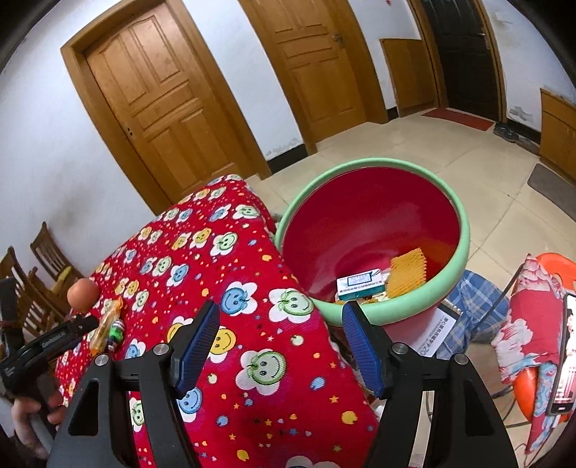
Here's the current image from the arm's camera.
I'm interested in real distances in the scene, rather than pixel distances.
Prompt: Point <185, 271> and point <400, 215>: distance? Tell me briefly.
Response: Looks like 0.329 metres.

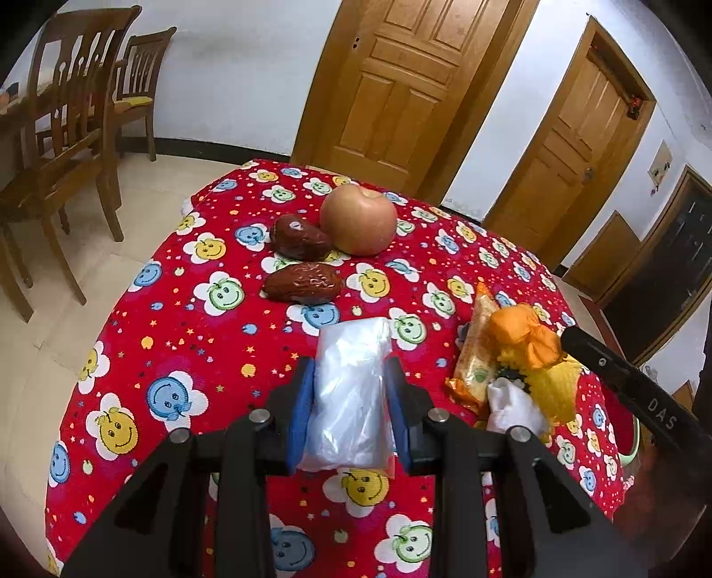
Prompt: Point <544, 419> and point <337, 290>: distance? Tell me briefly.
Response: Looks like 0.189 metres.

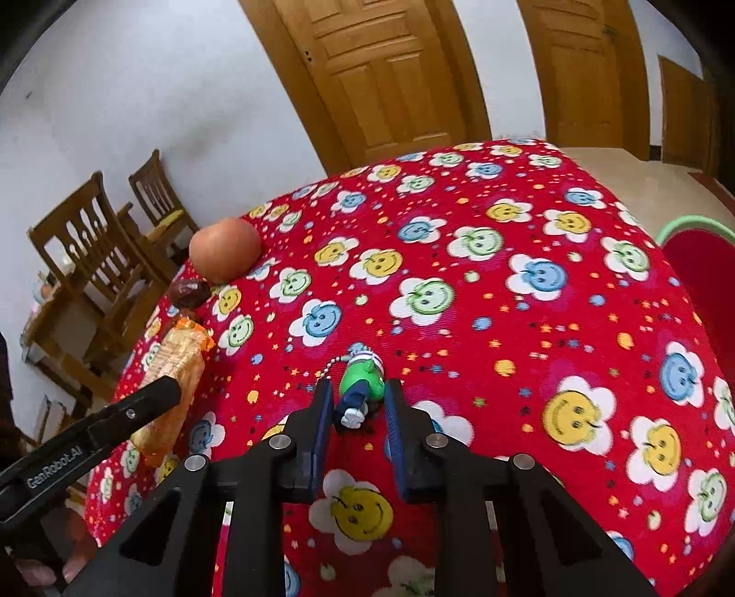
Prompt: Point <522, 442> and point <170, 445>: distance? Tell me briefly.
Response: Looks like 0.187 metres.

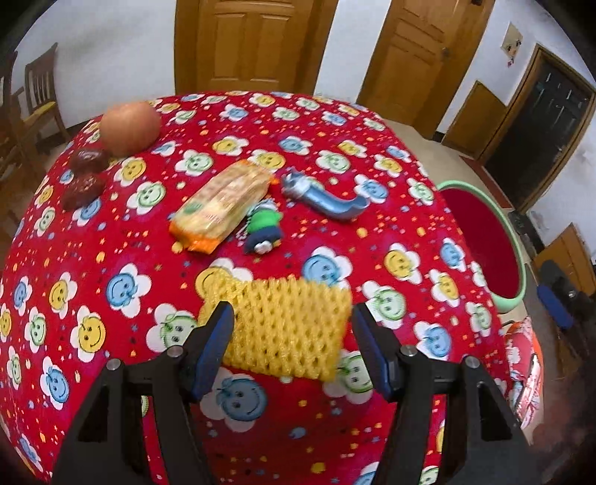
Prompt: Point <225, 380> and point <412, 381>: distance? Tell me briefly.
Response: Looks like 0.097 metres.

